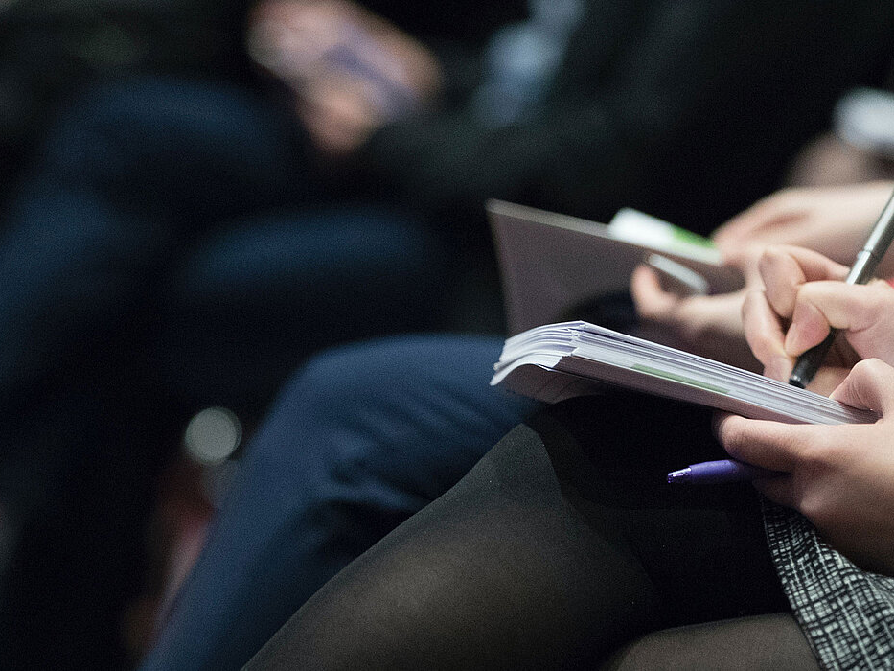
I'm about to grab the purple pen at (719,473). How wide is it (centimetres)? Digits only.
0.8
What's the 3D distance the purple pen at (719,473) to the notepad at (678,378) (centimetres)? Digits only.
5.3
